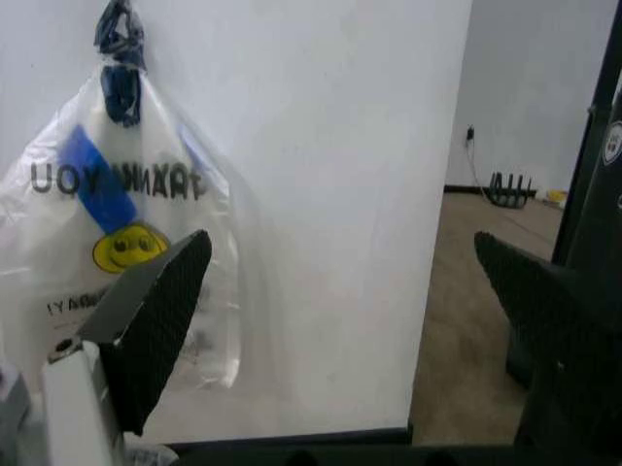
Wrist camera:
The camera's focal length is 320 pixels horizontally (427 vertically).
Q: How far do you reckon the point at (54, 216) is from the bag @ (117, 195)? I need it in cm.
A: 7.7
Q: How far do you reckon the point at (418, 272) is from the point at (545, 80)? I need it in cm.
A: 278.7
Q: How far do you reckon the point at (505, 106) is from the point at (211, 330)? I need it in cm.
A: 284.3
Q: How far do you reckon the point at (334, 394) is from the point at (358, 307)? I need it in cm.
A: 14.7
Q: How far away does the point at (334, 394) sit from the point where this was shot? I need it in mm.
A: 621
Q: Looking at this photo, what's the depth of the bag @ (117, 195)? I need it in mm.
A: 462
